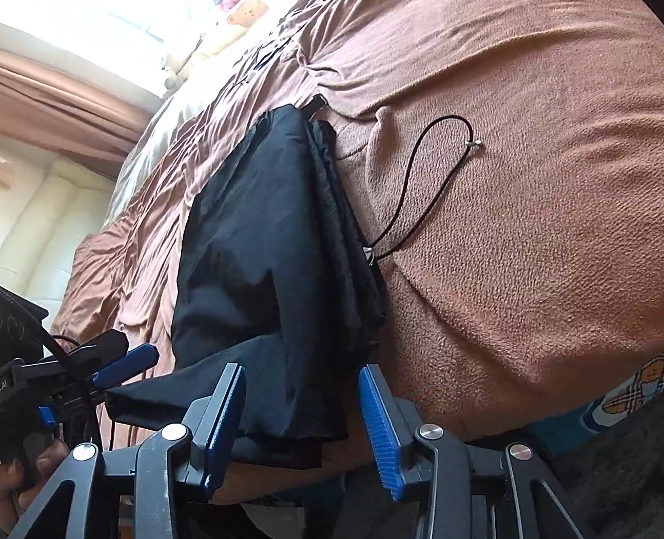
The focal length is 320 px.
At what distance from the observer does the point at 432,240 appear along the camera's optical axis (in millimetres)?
165

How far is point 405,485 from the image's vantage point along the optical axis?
68 mm

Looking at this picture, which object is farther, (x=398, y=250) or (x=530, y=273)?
(x=398, y=250)

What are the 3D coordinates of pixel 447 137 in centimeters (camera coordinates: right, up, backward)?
(7.1, 8.2, -18.1)

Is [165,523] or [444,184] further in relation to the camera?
[444,184]

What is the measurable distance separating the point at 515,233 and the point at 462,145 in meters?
0.066

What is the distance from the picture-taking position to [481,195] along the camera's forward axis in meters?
0.154

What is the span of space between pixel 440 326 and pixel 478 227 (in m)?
0.052

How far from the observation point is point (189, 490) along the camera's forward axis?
0.062 metres

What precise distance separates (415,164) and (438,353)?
0.371 feet

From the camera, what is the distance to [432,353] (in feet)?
0.474

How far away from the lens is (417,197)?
18.0 centimetres

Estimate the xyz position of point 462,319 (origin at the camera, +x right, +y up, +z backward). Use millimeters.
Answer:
(59, -21, -138)

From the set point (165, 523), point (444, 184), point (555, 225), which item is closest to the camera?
point (165, 523)

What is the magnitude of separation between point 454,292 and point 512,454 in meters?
0.086

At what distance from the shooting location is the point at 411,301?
6.30 inches

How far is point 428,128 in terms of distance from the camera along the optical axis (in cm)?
19.3
